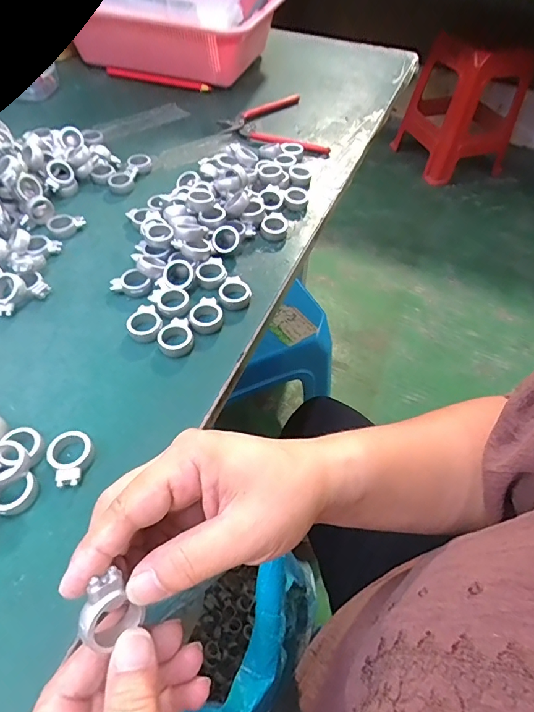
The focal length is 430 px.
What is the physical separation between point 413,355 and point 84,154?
1.05 m

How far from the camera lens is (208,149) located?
1.651 ft

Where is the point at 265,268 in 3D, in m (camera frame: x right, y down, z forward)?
(-0.001, -0.078, 0.386)

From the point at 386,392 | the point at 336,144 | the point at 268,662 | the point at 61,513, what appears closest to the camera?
the point at 61,513

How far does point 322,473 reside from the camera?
0.693ft

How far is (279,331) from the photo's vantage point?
669 mm

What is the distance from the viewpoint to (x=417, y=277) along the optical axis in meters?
1.46

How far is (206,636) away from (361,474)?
0.767 feet

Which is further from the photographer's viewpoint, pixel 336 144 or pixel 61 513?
pixel 336 144

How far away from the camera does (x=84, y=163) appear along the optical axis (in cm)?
44.8

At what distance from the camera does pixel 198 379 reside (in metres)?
0.31

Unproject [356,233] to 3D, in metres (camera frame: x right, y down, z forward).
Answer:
(0.323, -0.442, 1.558)

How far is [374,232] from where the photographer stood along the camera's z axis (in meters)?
1.57

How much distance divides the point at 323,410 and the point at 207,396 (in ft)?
1.03

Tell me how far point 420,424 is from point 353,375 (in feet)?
3.09

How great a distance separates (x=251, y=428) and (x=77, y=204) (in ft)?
2.60

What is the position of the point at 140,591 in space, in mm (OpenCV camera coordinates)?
(-53, 98, 180)

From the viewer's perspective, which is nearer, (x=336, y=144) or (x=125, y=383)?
(x=125, y=383)

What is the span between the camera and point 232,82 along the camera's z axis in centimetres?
59.4

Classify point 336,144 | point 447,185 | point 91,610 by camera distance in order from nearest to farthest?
point 91,610 < point 336,144 < point 447,185

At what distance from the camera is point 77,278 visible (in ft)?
1.22

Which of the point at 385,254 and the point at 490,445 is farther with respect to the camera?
the point at 385,254

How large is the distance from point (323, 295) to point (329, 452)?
3.832 feet
